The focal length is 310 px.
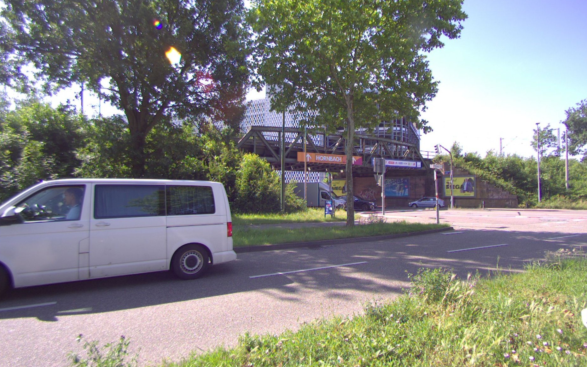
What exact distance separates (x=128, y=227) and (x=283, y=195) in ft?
59.2

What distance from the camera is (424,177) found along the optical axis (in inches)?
1722

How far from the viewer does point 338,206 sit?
2518 centimetres

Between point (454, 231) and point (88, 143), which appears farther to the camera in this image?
point (88, 143)

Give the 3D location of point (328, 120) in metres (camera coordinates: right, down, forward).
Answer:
(1.78, -3.09, 15.98)

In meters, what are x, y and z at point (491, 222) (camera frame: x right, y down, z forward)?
(11.54, 2.20, 17.90)

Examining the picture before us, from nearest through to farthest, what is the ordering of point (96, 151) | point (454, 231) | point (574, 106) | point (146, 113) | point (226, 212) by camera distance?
point (226, 212) < point (454, 231) < point (96, 151) < point (146, 113) < point (574, 106)

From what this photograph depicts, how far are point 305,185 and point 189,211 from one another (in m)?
22.7

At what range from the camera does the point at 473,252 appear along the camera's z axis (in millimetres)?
8246

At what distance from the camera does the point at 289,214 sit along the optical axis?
1990cm

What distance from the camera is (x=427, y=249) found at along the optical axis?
8.79 m

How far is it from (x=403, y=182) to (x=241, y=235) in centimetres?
4202

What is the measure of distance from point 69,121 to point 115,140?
7.45 m

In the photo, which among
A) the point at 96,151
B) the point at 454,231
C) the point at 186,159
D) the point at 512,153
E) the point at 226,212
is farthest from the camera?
the point at 512,153

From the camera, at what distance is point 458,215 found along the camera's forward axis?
23.2 meters

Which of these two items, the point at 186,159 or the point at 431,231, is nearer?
the point at 431,231

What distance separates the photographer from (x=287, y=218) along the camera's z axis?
58.6 ft

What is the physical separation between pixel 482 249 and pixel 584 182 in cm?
4510

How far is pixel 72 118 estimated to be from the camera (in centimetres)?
2187

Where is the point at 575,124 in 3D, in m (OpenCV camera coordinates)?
(50.52, -10.11, 55.37)

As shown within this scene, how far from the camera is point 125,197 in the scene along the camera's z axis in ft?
19.1

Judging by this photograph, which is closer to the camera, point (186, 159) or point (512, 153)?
point (186, 159)

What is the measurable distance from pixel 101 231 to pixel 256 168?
859 inches
